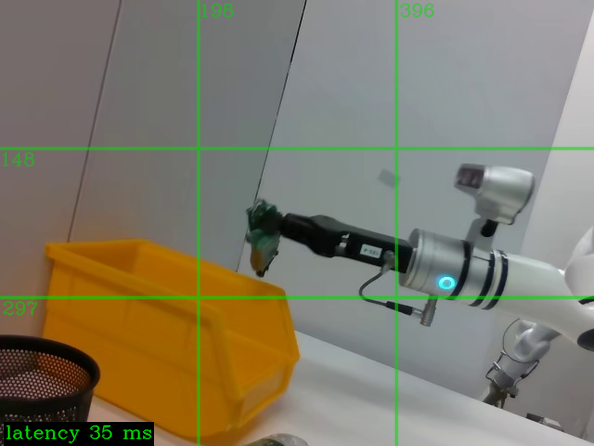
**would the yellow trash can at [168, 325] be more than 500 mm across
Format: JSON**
{"result": false}

